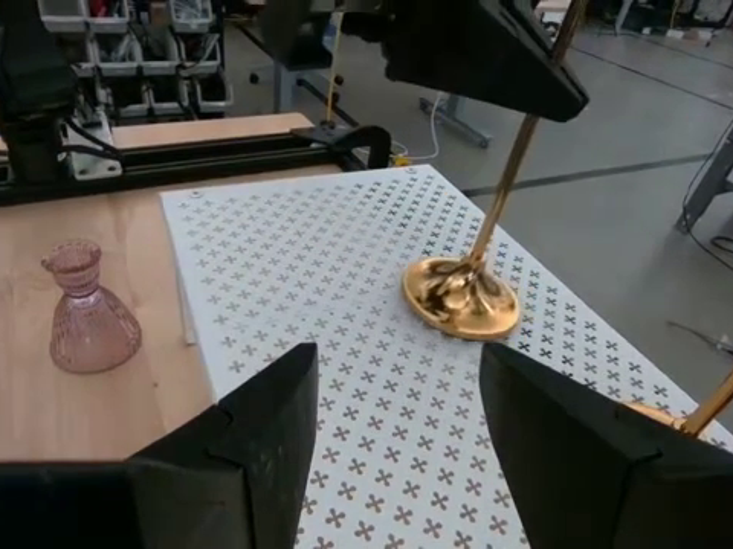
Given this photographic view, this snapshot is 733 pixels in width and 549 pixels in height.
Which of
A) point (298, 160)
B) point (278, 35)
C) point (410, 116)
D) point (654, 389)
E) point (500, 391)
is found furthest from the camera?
point (410, 116)

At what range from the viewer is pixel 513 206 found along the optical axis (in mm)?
2422

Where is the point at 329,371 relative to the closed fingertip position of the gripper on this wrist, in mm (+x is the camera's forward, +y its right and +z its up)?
(121, -24, -26)

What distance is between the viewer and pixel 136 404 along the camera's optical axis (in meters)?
0.354

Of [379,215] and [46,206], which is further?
[46,206]

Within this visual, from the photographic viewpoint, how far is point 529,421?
83mm

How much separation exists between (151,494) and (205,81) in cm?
233.6

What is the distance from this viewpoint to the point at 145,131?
0.678 metres

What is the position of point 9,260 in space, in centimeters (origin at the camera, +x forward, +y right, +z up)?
(45.3, -34.0, 1.4)

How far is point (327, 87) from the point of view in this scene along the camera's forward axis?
10.579ft

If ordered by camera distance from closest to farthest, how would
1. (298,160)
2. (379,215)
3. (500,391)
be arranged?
(500,391) < (379,215) < (298,160)

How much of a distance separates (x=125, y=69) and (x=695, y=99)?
4.361 meters

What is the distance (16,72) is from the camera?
448mm

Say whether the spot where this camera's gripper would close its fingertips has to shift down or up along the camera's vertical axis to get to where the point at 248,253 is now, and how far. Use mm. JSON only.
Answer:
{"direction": "up", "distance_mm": 31}

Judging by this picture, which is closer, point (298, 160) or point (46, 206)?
point (46, 206)

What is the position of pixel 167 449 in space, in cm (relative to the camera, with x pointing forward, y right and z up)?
(6.0, -2.5, -2.2)

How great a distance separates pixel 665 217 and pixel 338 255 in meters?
2.713

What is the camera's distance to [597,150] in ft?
10.178

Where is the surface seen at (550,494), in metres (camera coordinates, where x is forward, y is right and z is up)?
(0.077, 0.028, -0.034)

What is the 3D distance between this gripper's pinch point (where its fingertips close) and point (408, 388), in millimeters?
125

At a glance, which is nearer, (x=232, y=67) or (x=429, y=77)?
(x=429, y=77)

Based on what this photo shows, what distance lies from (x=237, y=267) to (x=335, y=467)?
132mm

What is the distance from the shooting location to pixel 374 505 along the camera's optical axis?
183 millimetres

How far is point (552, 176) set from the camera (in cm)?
273.2

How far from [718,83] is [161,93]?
4.961 m

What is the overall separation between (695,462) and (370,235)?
272 mm

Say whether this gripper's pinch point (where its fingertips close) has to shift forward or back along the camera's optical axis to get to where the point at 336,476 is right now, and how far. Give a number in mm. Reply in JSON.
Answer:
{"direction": "forward", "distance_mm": 80}
